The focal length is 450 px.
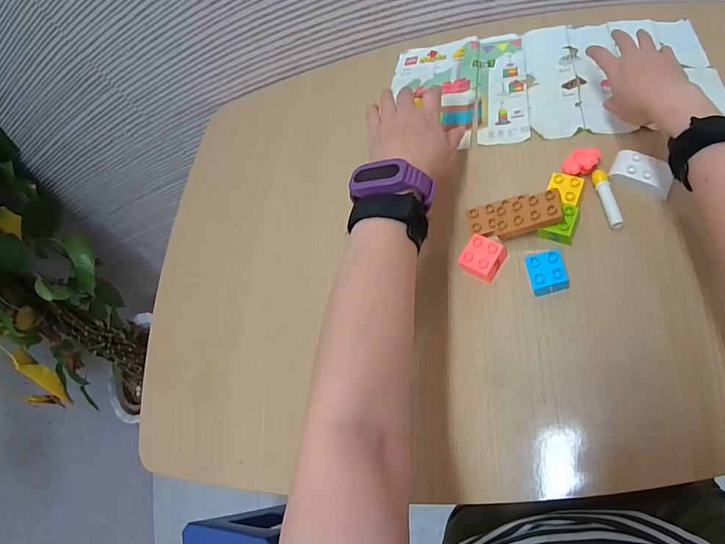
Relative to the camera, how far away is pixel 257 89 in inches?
28.55

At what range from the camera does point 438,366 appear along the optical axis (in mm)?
392

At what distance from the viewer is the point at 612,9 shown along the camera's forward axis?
1.560 ft

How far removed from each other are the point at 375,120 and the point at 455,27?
26.2 cm

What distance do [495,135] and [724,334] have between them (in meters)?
0.311

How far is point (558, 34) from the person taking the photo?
486 mm

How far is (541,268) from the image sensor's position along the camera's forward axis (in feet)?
1.184

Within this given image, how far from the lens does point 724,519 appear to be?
0.282 meters

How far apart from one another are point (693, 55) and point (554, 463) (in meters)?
0.488

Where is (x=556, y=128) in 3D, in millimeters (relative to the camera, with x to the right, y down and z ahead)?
(199, -156, 432)

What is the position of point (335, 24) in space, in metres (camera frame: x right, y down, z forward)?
(-0.061, -0.359, 0.599)

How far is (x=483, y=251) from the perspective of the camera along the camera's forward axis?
392 millimetres

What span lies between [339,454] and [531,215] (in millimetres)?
260

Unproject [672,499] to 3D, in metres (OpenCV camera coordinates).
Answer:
(0.281, 0.223, 0.316)

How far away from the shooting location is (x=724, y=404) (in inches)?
10.28

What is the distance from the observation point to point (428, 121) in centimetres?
40.2

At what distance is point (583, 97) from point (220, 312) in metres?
0.493

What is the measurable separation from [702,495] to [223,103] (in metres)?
0.905
